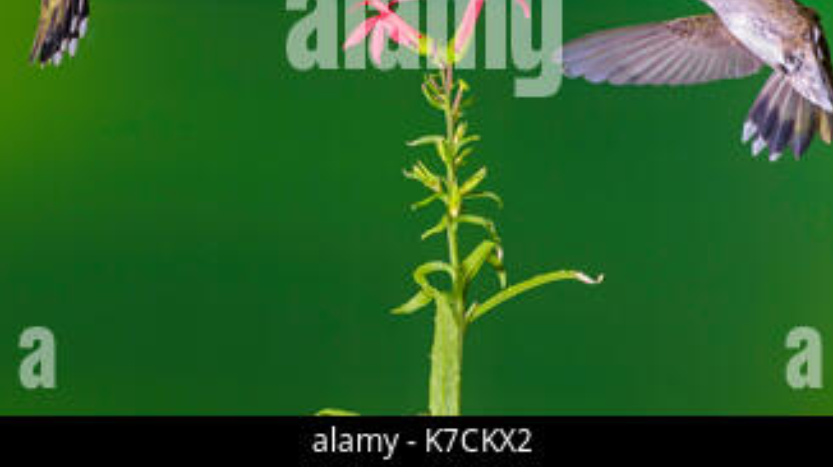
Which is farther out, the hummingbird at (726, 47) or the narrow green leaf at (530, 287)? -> the hummingbird
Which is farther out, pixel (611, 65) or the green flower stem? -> pixel (611, 65)
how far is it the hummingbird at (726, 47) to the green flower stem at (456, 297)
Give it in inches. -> 6.5 in
